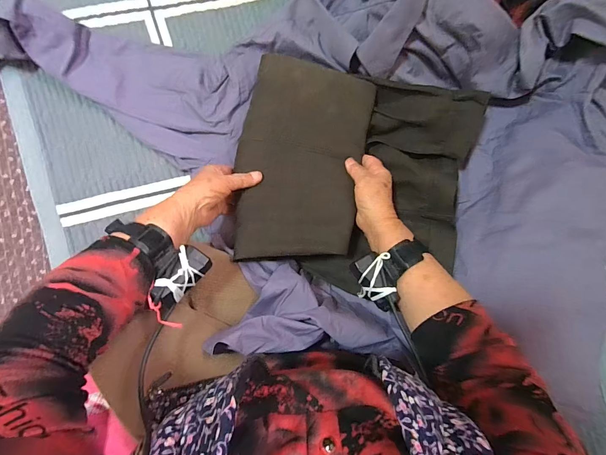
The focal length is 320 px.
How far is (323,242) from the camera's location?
46.7cm

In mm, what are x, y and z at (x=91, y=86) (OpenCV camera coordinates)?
(-352, -234, 541)

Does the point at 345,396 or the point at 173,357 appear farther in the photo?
the point at 173,357

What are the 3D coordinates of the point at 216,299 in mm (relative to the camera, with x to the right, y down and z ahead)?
(-117, 97, 438)

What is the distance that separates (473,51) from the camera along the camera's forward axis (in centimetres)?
48.5

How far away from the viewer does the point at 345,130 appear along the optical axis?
20.03 inches

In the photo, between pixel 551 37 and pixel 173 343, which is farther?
pixel 551 37

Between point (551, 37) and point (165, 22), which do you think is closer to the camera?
point (551, 37)

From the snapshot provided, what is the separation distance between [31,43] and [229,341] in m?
0.550

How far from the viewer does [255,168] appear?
493 mm

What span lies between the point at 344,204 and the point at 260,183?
0.424 ft

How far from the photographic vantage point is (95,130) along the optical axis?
558 mm

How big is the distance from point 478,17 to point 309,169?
314 millimetres

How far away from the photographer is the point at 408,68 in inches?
19.67

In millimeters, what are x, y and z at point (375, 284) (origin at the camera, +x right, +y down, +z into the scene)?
(92, 73, 414)

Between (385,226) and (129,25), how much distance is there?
1.852 feet

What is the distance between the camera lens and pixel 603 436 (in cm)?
49.6

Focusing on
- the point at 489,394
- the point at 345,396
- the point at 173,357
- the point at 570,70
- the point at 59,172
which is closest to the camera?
the point at 345,396

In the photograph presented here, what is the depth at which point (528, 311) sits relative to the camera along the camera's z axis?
1.357 ft

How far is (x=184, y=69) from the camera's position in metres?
0.570

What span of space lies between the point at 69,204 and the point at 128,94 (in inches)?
8.29

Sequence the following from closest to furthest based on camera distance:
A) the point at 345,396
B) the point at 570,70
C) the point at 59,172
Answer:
the point at 345,396, the point at 570,70, the point at 59,172

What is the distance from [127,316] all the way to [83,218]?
0.983ft
